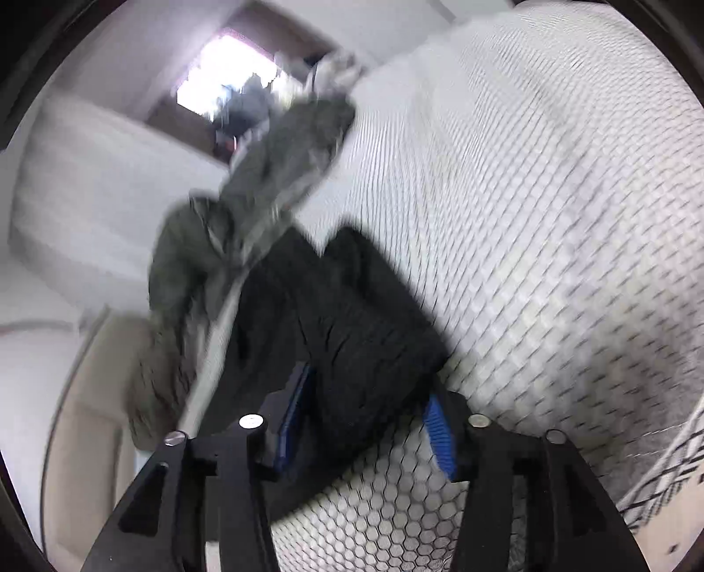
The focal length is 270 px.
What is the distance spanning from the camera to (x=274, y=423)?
77 mm

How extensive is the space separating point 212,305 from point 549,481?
2.803 feet

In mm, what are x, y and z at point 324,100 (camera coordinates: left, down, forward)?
(116, -673, 735)

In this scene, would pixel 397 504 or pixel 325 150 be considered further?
pixel 325 150

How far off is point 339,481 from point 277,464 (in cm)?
11.5

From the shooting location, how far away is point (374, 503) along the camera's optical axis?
0.408ft

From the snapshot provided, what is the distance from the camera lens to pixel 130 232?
1388 millimetres

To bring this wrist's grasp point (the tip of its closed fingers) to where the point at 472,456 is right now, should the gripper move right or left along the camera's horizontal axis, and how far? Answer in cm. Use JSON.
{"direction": "right", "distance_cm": 3.0}

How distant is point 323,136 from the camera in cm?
53.7

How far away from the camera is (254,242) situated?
638mm

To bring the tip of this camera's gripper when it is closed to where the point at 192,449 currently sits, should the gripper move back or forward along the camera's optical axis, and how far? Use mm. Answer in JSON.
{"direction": "back", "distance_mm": 69}

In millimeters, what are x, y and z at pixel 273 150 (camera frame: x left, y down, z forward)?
(298, -514, 803)

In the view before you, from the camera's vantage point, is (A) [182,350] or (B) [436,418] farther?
(A) [182,350]

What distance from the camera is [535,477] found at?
5.0 cm

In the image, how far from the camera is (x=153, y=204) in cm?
139.3

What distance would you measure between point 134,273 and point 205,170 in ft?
3.08

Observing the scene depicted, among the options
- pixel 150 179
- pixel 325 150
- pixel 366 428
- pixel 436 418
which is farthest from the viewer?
pixel 150 179

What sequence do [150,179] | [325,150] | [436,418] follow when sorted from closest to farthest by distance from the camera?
[436,418], [325,150], [150,179]

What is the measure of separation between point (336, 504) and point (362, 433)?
0.07 m

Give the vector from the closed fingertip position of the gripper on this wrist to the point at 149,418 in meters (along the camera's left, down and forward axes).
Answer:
(0.702, 0.364, 0.504)

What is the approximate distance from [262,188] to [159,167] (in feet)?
4.30

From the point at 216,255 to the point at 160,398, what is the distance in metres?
0.52

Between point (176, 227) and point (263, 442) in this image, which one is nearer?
point (263, 442)

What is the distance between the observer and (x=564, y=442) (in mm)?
53

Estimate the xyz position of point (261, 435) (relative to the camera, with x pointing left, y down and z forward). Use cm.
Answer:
(3.0, 4.2, 7.1)

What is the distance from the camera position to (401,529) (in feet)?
0.34

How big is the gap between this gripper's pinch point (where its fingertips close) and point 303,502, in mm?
124
